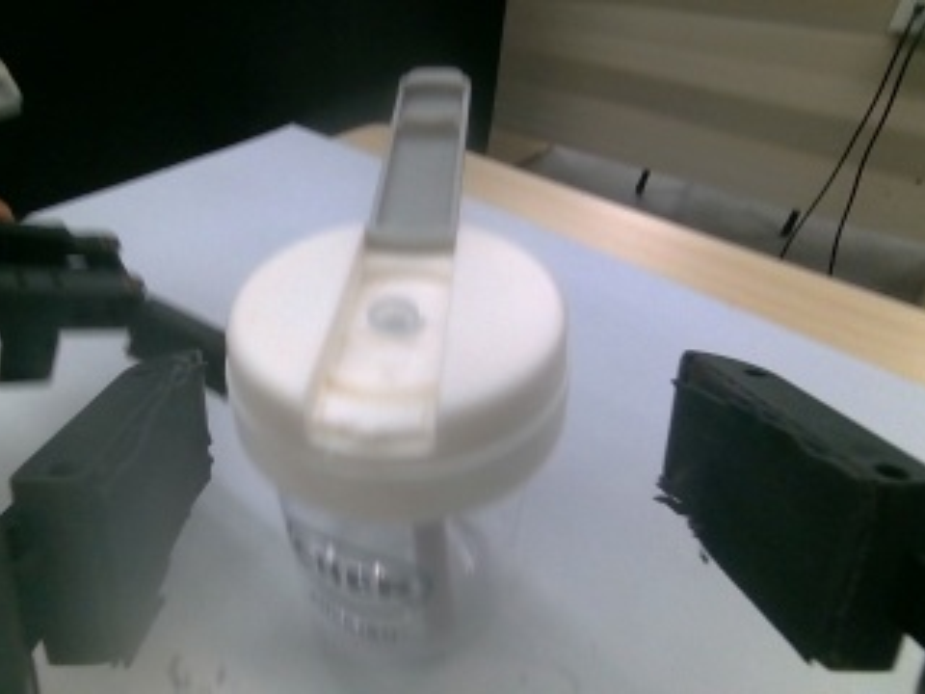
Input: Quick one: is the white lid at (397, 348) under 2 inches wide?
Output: no
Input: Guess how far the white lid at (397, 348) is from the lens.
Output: ~13.2 centimetres
